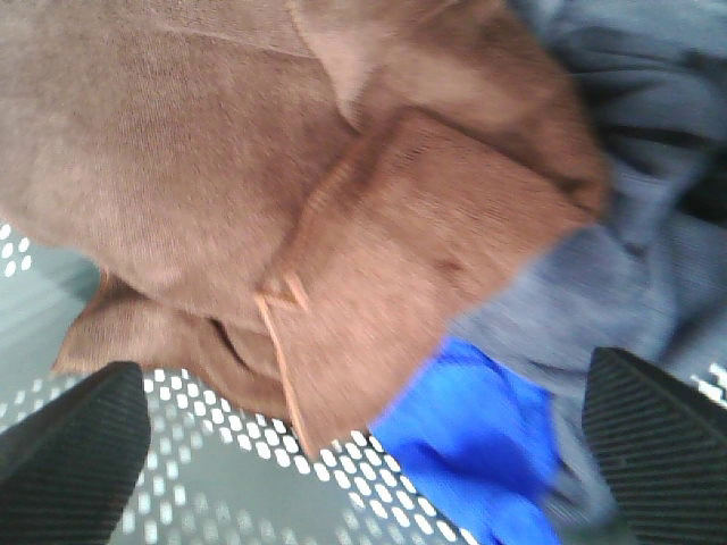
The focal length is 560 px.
Is the blue cloth seen at (483, 437) located at the right of the gripper, in this picture? (Y/N)
Answer:
Y
What's the sideways correction so the jaws line up with the grey cloth seen at (636, 227)?
Answer:
10.3 cm to the right
left or right of the jaws: the perforated grey basket seen at (216, 477)
Answer:
left
sideways offset the reddish-brown plush towel seen at (341, 216) vs gripper
Answer:
0.6 cm to the left
If the end effector travels 20 cm straight along where it's pointed, does it stop short of the reddish-brown plush towel seen at (341, 216)? (Y/N)
Answer:
N
Work out whether, in its camera frame, the gripper shifts up or down to point straight at the blue cloth seen at (483, 437).
Answer:
down
how far forward must the claw go to be level with the perforated grey basket seen at (216, 477)
Answer:
10.0 cm
